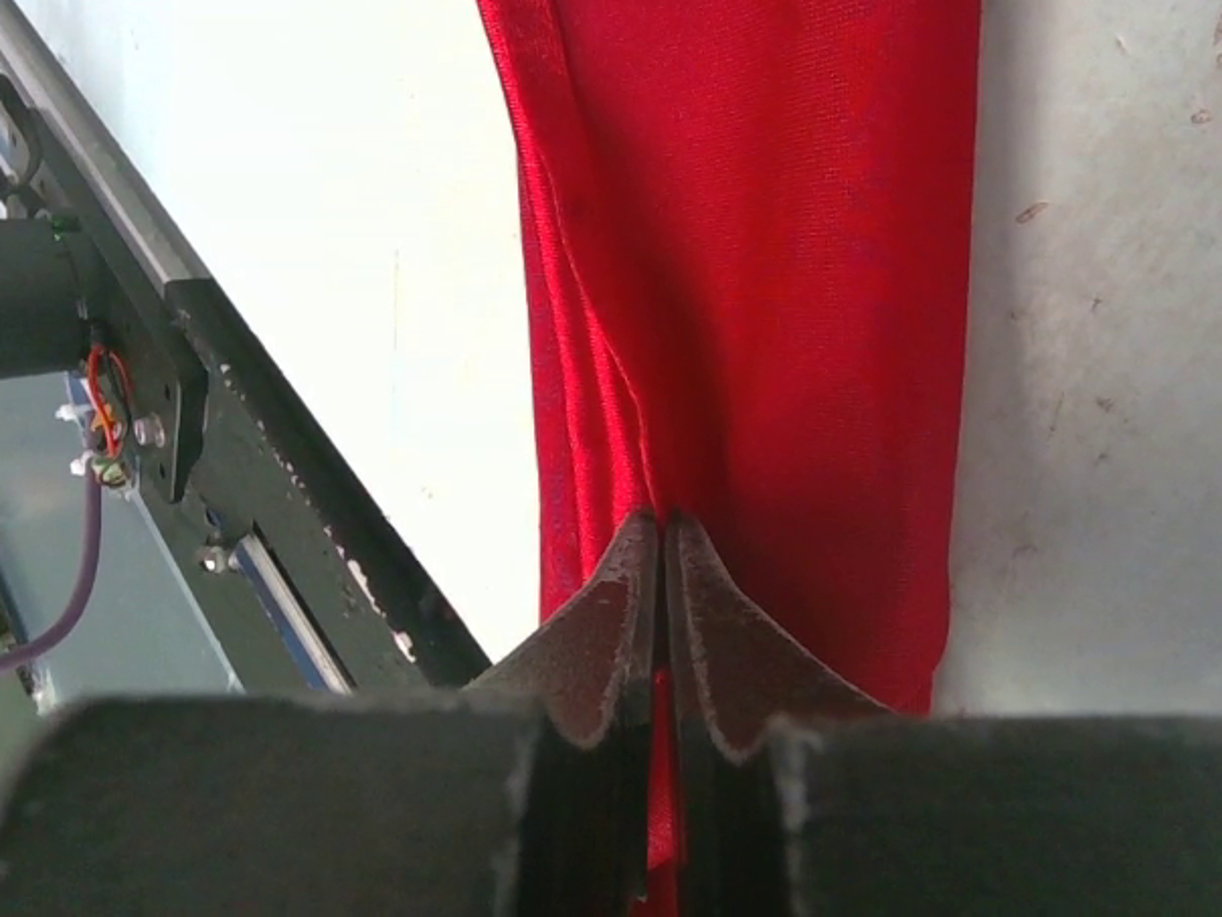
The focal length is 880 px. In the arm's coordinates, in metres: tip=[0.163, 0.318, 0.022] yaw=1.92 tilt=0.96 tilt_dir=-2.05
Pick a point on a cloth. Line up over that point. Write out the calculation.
Cloth: at (737, 77)
Going straight down, the gripper lands at: (708, 514)
Gap right in the picture ≈ 0.015 m
Gap up in the picture ≈ 0.071 m
Picture right, in the arm's axes = (cos(yaw), sin(yaw)) = (cos(1.92), sin(1.92)) = (-0.342, 0.940)
Picture up, in the arm's axes = (-sin(yaw), cos(yaw)) = (-0.940, -0.342)
Move = gap right × picture right + gap up × picture up = 0.015 × (-0.342, 0.940) + 0.071 × (-0.940, -0.342) = (-0.072, -0.010) m
New position = tip + move = (0.163, 0.318) + (-0.072, -0.010) = (0.091, 0.308) m
Length of the move = √((-0.072)² + (-0.010)²) = 0.073 m
Already lined up (within 0.02 m)? 0.073 ≥ 0.02, so no
